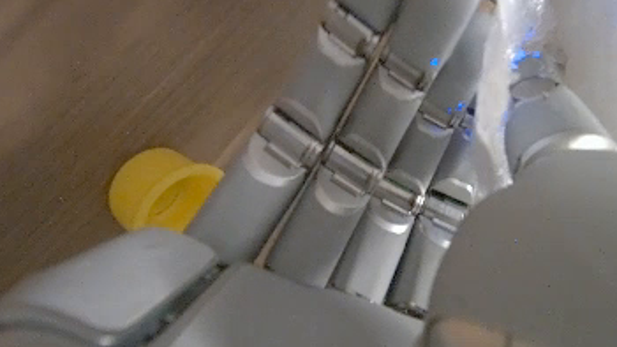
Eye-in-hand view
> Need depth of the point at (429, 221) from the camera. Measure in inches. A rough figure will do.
I'd estimate 4 inches.
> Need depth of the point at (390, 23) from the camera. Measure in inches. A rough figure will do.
I'd estimate 4 inches.
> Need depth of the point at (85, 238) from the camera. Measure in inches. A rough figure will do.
I'd estimate 9 inches.
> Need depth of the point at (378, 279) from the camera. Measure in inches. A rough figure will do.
I'd estimate 4 inches.
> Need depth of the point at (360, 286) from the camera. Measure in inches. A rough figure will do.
I'd estimate 4 inches.
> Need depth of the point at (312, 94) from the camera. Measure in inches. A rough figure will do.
I'd estimate 4 inches.
